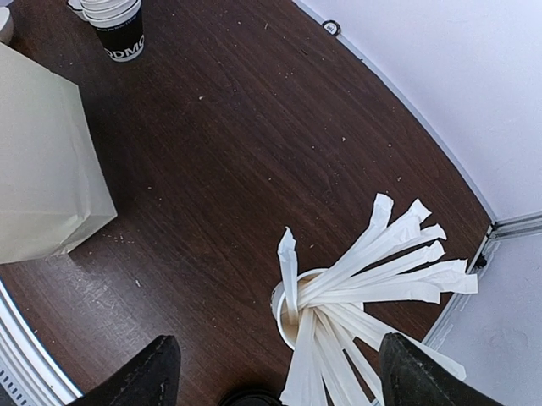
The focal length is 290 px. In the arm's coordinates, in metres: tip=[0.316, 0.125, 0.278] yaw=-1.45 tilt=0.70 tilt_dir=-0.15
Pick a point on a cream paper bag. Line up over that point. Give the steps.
Cream paper bag: pixel (55, 199)
Going straight down, the gripper lands at: (233, 298)
Offset right in the picture ≈ -0.174 m
Offset up in the picture ≈ 0.086 m
Picture right, in the arm's axes = (cos(yaw), sin(yaw)) = (cos(-1.45), sin(-1.45)) = (0.121, -0.993)
Picture up, in the arm's axes = (-sin(yaw), cos(yaw)) = (0.993, 0.121)
Move = offset right × picture right + offset up × picture up = -0.174 × (0.121, -0.993) + 0.086 × (0.993, 0.121) = (0.064, 0.183) m
New position = tip + move = (0.316, 0.125) + (0.064, 0.183) = (0.380, 0.308) m
Distance to move = √(0.064² + 0.183²) = 0.194 m
Lined up before the move (within 0.02 m)? 0.194 ≥ 0.02, so no
